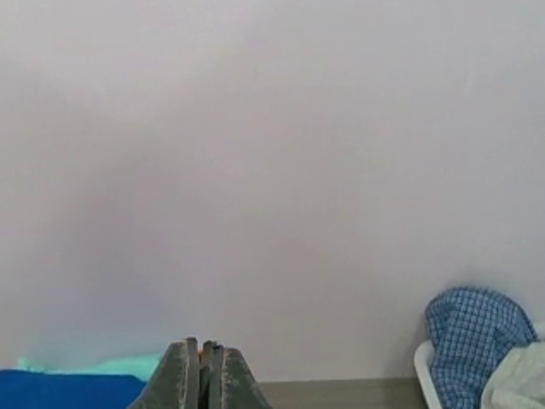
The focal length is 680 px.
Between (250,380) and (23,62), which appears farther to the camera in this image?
(23,62)

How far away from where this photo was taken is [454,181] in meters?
0.709

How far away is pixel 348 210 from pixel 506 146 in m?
0.166

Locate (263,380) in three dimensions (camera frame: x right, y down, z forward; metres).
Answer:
(-0.012, 0.237, 0.888)

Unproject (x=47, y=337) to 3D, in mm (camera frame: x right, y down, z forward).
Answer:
(-288, 170, 830)

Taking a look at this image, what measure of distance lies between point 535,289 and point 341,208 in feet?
0.863

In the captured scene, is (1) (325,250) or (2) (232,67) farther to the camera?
(1) (325,250)

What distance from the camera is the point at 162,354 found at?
2.754ft

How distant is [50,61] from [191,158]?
0.534 ft

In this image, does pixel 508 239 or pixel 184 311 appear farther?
pixel 184 311

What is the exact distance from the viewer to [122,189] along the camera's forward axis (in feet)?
2.304

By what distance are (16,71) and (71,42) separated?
0.206 ft

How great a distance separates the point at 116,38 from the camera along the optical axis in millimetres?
610

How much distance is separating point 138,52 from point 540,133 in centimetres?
39.0

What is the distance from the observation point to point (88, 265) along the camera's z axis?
76.1 cm

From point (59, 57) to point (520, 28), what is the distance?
16.10 inches

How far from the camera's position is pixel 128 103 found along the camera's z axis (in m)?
0.647

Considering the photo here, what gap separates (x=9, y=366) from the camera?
0.860 m

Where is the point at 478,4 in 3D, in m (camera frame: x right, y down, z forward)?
(0.174, -0.168, 0.605)

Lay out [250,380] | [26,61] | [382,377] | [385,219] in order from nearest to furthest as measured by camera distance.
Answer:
[250,380] < [26,61] < [385,219] < [382,377]

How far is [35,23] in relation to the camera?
23.58 inches

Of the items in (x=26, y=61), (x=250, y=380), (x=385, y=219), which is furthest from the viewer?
(x=385, y=219)

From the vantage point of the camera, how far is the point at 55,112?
0.649 m
